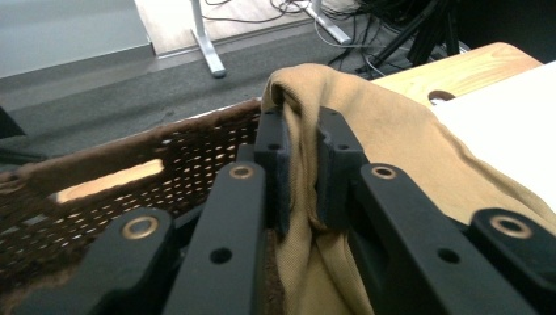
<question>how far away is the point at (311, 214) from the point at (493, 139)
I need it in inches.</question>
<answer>15.9 in.</answer>
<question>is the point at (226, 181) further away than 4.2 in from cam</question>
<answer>No.</answer>
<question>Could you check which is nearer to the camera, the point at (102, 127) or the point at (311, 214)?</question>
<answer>The point at (311, 214).</answer>
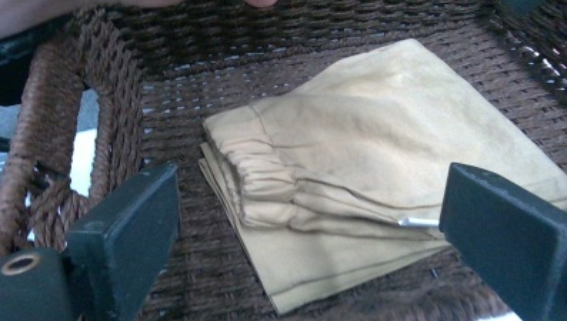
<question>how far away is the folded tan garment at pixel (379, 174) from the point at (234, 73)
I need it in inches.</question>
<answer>6.9 in.</answer>
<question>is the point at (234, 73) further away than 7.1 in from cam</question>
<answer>Yes.</answer>
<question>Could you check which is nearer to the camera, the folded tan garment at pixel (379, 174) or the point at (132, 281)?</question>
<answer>The point at (132, 281).</answer>
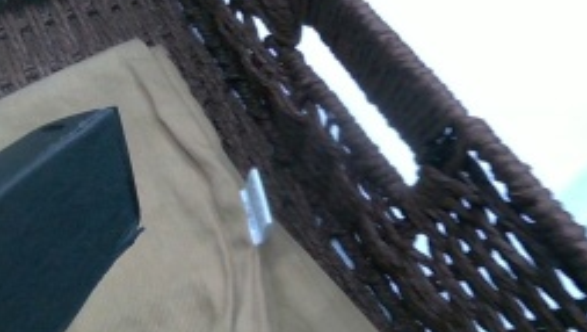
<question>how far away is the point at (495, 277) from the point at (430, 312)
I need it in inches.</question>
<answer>1.6 in.</answer>
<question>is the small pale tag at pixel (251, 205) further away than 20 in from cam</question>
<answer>No.</answer>
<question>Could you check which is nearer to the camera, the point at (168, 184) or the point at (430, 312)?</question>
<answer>The point at (430, 312).</answer>
